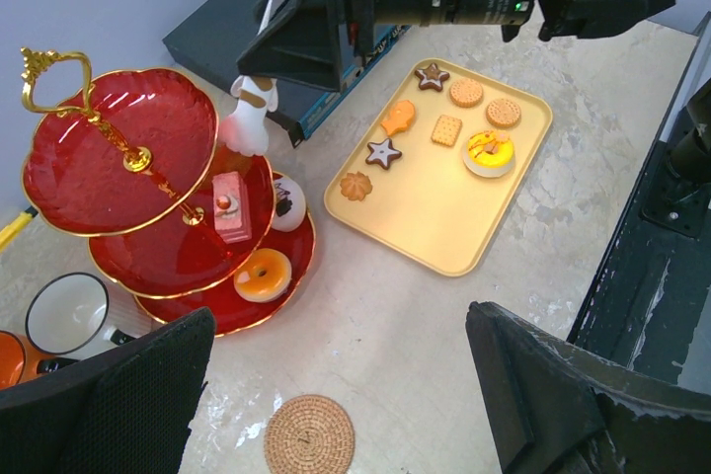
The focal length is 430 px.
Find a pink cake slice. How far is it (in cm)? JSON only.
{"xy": [231, 202], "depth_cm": 41.7}
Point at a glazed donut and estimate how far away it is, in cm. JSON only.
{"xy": [263, 276], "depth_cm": 50.6}
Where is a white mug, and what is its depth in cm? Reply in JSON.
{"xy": [76, 308], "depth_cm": 46.0}
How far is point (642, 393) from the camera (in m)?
0.07
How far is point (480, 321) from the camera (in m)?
0.14
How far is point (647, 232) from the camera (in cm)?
53.0
